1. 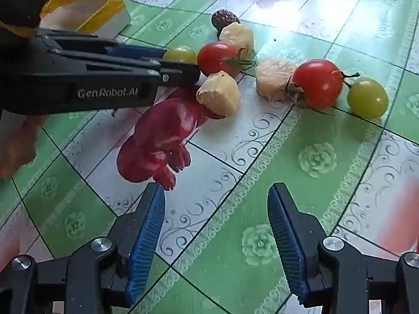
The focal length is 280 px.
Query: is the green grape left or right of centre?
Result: right
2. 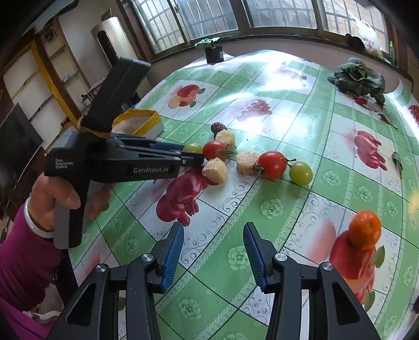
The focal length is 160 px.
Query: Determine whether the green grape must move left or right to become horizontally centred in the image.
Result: left
